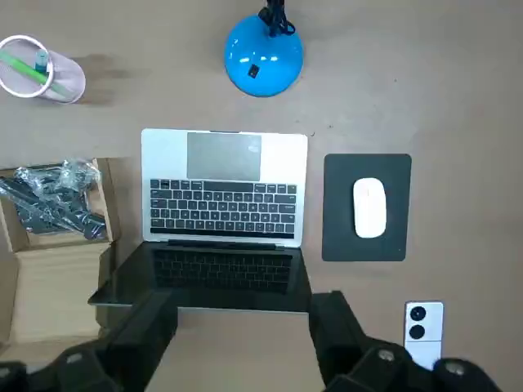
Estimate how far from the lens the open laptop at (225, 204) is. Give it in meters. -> Approximately 0.596 m.
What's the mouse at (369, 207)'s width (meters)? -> I'd estimate 0.058 m.
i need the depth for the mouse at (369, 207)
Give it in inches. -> I'd estimate 22.7 in.
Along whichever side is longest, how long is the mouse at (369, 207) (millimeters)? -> I make the mouse at (369, 207) about 112 mm.
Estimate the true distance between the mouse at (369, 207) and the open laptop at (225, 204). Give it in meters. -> About 0.267 m apart.
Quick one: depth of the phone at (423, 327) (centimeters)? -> About 63.3 cm from the camera.
